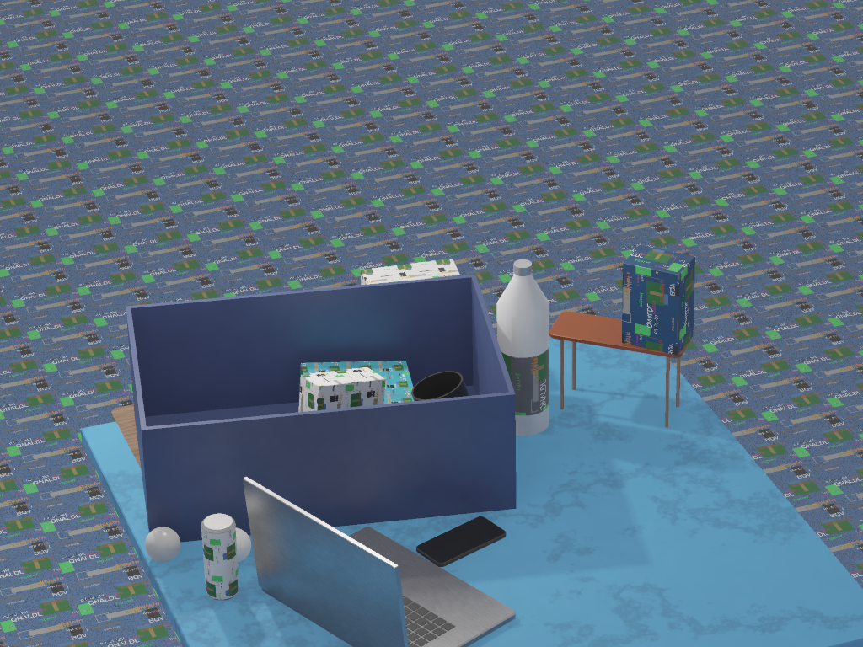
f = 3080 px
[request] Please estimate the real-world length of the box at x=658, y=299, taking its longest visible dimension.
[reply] 0.17 metres or so.
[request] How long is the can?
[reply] Roughly 0.14 metres.
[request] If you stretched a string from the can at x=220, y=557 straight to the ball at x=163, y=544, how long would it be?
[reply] It's about 0.14 metres.
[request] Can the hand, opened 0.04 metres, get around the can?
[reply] No.
